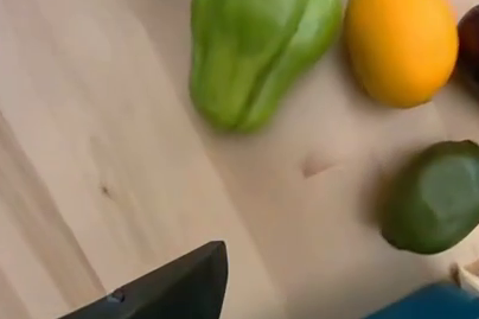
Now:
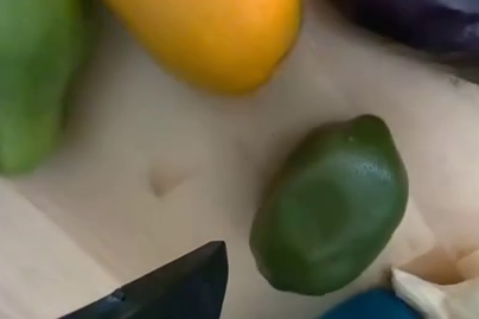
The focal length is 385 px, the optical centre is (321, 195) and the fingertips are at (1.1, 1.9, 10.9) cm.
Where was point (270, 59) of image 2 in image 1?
[436, 87]
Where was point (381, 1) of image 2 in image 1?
out of view
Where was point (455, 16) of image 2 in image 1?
out of view
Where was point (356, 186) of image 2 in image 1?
[470, 176]
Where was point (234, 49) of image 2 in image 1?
[426, 73]
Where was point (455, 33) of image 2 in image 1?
out of view
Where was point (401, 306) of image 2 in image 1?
[464, 295]
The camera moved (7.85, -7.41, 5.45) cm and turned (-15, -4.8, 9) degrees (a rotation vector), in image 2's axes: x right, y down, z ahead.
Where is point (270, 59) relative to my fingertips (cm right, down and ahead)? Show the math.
Same point in image 1: (436, 87)
Lens distortion: small
Corrected for the turn = (436, 87) rotated by (15, 4.8, -9) degrees = (459, -62)
Disparity in x = 459 − 270 = 189 px
Pixels from centre = 459 − 321 = 138 px
Depth = (focal length × move right − pixels from centre × move ahead) / disparity = (385 × 7.85 − 138 × 5.45) / 189 = (3022.25 − 752.1) / 189 = 2270.15 / 189 = 12.0 cm
Right of the camera = (x − centre x) × depth / focal length = (270 − 321) × 12.0 / 385 = -1.6 cm
Down from the camera = (y − centre y) × depth / focal length = (59 − 195) × 12.0 / 385 = -4.2 cm
Offset = (right, down, depth) − fingertips = (-1.6, -4.2, 12.0) − (1.1, 1.9, 10.9) = (-2.7, -6.1, 1.1) cm
Would closing now pinch that exact spot? no
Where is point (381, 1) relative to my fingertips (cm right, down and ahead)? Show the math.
Same point in image 1: out of view, so can't triangulate
Estimated depth ≈ 11.8 cm
Right of the camera = (x − centre x) × depth / focal length = (381 − 321) × 11.8 / 385 = 1.8 cm
Down from the camera = (y − centre y) × depth / focal length = (1 − 195) × 11.8 / 385 = -5.9 cm
Offset = (right, down, depth) − fingertips = (1.8, -5.9, 11.8) − (1.1, 1.9, 10.9) = (0.7, -7.8, 0.9) cm
Would closing now pinch that exact spot? no
